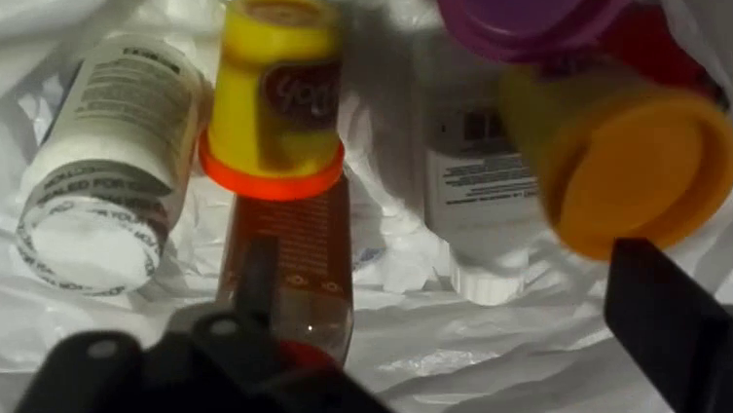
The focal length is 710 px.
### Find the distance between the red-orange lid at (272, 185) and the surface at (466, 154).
approximately 6.8 centimetres

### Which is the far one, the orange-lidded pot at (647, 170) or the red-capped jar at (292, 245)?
the red-capped jar

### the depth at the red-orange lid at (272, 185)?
approximately 22.1 centimetres

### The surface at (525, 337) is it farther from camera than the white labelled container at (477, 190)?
yes

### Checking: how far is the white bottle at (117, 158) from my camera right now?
approximately 19.7 centimetres

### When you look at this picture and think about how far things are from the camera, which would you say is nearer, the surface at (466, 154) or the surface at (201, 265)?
the surface at (466, 154)

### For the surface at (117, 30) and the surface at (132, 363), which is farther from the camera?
the surface at (117, 30)

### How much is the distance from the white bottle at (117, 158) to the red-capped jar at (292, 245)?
approximately 6.7 centimetres

